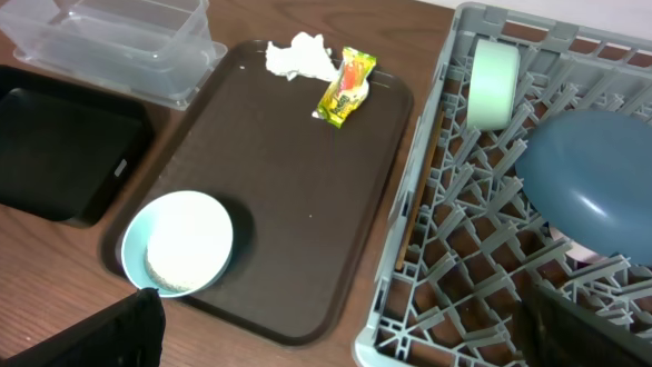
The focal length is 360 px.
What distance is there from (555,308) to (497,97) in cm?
37.3

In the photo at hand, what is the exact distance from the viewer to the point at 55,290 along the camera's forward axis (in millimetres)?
418

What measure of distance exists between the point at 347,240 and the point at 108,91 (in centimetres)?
42.8

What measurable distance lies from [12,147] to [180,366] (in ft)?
1.292

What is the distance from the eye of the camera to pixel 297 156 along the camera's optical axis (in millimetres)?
495

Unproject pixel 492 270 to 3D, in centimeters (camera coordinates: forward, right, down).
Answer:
(41.6, 19.5, 10.2)

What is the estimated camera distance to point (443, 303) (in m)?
0.394

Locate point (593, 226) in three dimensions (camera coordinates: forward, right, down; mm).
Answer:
(345, 263, 42)

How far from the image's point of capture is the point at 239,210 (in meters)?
0.459

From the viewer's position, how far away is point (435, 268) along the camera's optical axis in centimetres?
39.6

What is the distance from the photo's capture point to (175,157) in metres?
0.497

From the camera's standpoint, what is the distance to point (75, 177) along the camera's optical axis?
48.2 centimetres

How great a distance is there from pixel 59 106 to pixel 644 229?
29.31 inches

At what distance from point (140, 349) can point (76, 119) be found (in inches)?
22.11

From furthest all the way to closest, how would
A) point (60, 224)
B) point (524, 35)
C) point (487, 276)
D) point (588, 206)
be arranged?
point (524, 35) → point (60, 224) → point (487, 276) → point (588, 206)

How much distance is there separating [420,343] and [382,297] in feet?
0.249

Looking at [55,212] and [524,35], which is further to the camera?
[524,35]

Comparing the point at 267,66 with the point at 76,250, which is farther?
the point at 267,66

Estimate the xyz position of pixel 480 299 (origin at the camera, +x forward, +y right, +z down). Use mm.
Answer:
(394, 171, 129)

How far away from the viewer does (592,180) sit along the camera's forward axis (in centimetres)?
35.4

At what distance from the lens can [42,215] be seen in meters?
0.457

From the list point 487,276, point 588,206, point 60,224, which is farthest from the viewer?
point 60,224

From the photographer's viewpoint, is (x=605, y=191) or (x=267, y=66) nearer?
(x=605, y=191)
